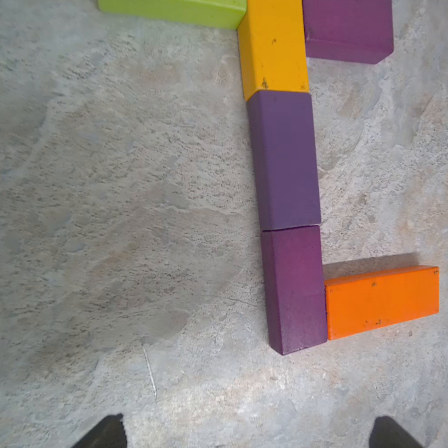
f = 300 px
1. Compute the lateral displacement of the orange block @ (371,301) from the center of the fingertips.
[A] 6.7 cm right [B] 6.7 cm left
[A]
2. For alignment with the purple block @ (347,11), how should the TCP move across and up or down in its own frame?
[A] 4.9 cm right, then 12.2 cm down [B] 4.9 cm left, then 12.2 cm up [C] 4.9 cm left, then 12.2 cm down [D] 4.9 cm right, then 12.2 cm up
[D]
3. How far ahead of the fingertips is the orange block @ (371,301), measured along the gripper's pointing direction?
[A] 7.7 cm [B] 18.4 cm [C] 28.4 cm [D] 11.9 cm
[A]
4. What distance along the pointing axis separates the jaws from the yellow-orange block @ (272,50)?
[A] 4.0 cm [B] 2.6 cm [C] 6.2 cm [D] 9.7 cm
[D]
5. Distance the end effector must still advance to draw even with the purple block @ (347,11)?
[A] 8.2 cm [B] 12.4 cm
[B]
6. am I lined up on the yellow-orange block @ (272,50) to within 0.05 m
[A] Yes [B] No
[B]
